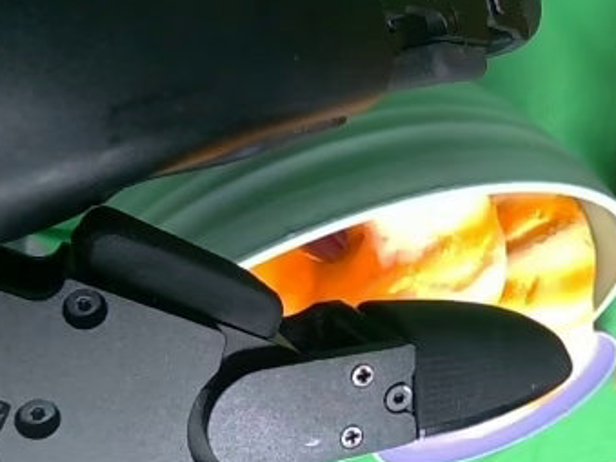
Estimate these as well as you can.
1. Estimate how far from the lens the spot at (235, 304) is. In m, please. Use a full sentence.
Looking through the camera, the spot at (235, 304) is about 0.113 meters away.
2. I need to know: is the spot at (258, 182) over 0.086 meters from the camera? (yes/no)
Yes.
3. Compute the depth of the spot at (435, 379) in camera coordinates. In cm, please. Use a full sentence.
From where the picture was taken, the spot at (435, 379) is about 12.5 centimeters away.
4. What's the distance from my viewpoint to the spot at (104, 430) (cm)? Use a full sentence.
The camera is separated from the spot at (104, 430) by 10.6 centimeters.
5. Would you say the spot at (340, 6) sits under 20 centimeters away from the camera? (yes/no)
Yes.
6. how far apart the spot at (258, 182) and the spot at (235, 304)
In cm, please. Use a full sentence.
A string stretched from the spot at (258, 182) to the spot at (235, 304) would measure 9.6 centimeters.
